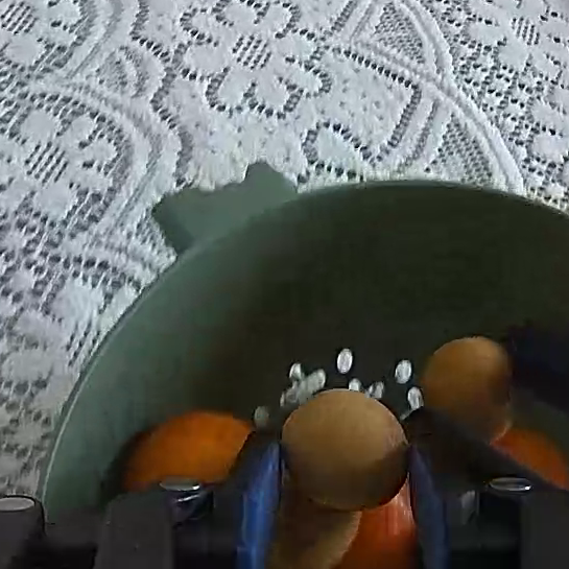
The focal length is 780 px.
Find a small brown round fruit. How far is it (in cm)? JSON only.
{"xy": [340, 440], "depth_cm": 14.8}
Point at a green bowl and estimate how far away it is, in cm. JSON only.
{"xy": [283, 275], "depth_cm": 19.9}
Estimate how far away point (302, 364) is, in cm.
24.3
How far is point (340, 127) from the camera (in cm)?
30.2
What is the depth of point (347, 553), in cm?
18.3
